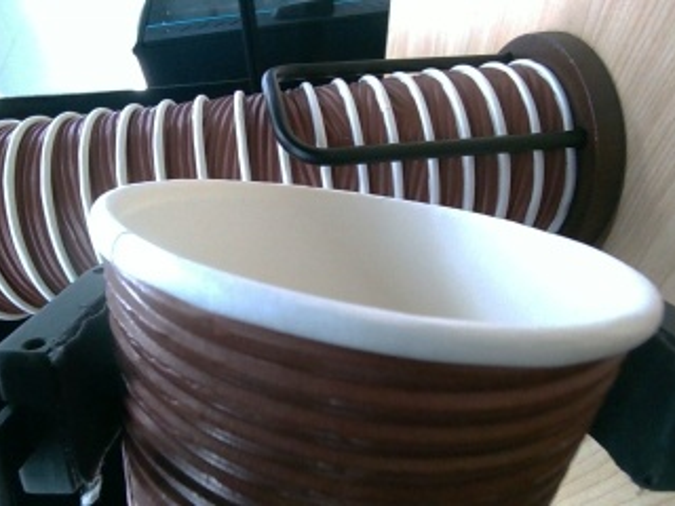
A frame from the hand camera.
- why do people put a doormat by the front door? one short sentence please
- it helps people wipe dirt and water off their shoes before going inside.
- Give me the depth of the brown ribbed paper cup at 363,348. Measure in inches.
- Roughly 1.8 in
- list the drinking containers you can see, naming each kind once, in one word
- cups
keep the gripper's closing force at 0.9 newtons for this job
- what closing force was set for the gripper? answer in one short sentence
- the closing force is set at 0.9 newtons.
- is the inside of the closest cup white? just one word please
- yes
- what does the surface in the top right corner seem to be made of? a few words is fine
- light-coloured wood
